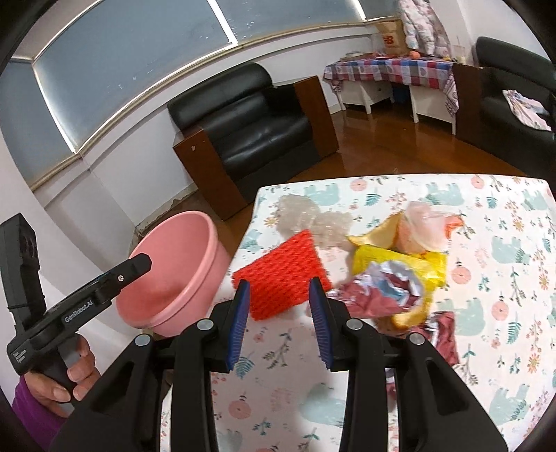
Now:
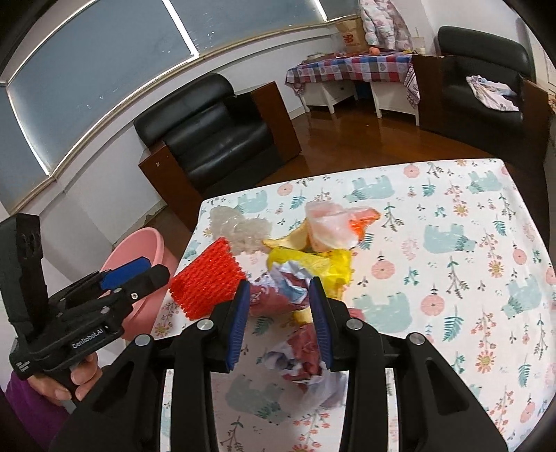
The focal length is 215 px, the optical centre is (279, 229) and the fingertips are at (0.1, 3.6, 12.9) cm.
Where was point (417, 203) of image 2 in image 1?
[484, 214]
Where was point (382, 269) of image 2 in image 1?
[460, 275]
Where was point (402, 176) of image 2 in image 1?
[470, 186]
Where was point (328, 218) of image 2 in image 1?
[429, 219]
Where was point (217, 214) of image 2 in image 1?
[290, 203]
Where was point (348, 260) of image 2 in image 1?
[443, 263]
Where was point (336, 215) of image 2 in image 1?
[434, 217]
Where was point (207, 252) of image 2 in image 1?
[289, 244]
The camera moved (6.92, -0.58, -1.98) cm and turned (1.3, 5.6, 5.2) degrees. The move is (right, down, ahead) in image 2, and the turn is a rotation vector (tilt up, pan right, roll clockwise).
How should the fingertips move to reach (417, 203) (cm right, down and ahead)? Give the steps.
In image 1: (484, 214)
Lens distortion: too large to triangulate
Depth by eye ≈ 21.7 cm
Right of the camera ≈ 16.6 cm
Down from the camera ≈ -3.0 cm
Offset = (right, down, depth) − fingertips = (16.6, -3.0, 21.7) − (0.1, 3.6, 12.9) = (16.5, -6.6, 8.8) cm
Would the fingertips close on that exact spot? no
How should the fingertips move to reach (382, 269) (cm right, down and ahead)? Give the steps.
In image 1: (460, 275)
Lens distortion: too large to triangulate
Depth by eye ≈ 18.9 cm
Right of the camera ≈ 10.0 cm
Down from the camera ≈ 3.9 cm
Offset = (right, down, depth) − fingertips = (10.0, 3.9, 18.9) − (0.1, 3.6, 12.9) = (9.9, 0.3, 6.0) cm
Would the fingertips close on that exact spot? no
